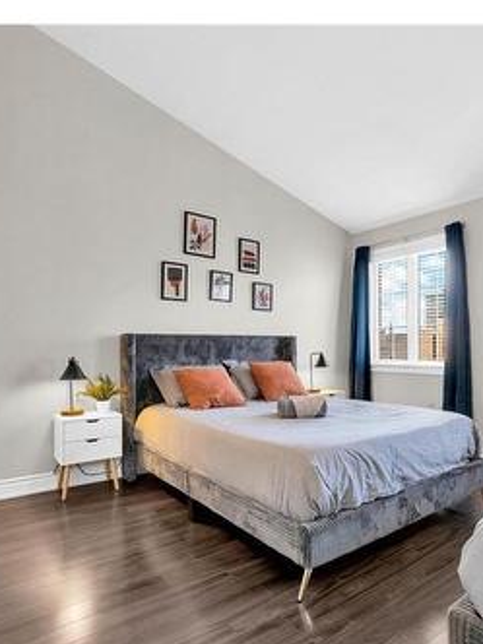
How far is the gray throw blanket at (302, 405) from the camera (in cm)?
290.2
